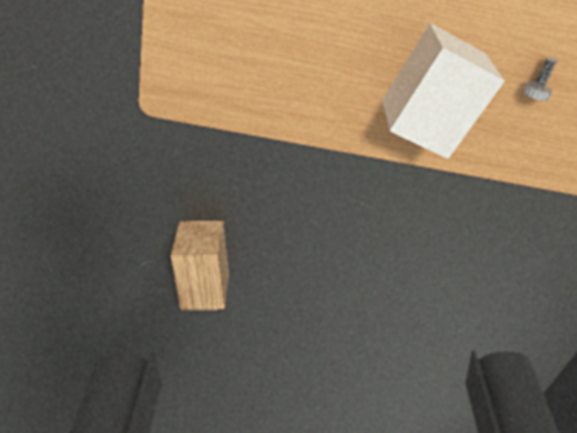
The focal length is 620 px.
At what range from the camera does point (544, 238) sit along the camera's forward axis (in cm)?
52.8

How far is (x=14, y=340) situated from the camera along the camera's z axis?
600mm

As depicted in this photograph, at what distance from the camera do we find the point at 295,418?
2.186ft

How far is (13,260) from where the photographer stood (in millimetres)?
545

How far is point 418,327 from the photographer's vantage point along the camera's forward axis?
58.8cm

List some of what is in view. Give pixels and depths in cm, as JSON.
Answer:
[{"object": "block", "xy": [441, 91], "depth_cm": 40.2}, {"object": "bolt", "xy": [539, 85], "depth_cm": 43.7}]

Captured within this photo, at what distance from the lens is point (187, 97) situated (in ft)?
1.506

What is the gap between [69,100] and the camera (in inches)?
18.19

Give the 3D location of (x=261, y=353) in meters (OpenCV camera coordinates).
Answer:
(-0.026, 0.136, 0.609)

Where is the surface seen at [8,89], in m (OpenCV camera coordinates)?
(-0.198, -0.089, 0.458)

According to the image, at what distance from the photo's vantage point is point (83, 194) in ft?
1.662
